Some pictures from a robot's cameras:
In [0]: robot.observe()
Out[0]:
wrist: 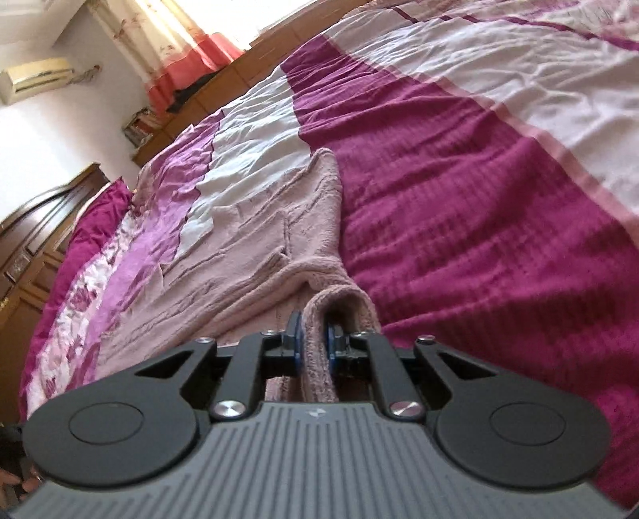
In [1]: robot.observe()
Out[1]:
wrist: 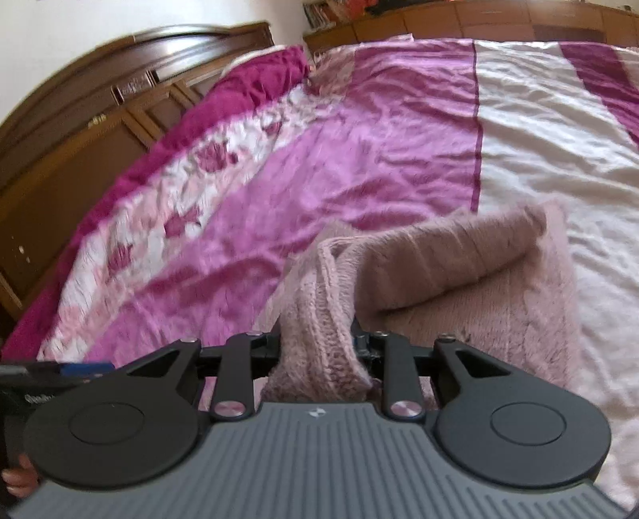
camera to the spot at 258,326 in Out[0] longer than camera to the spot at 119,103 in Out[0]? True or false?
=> false
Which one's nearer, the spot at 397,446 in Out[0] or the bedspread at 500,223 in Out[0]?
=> the spot at 397,446 in Out[0]
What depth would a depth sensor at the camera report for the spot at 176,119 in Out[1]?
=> 40.3 in
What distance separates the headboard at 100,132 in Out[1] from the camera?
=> 31.1 in
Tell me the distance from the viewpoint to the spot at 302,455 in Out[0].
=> 1.7 in
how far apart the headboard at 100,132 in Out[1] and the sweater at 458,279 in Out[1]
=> 45.3 in
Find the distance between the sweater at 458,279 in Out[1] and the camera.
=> 6.9 in
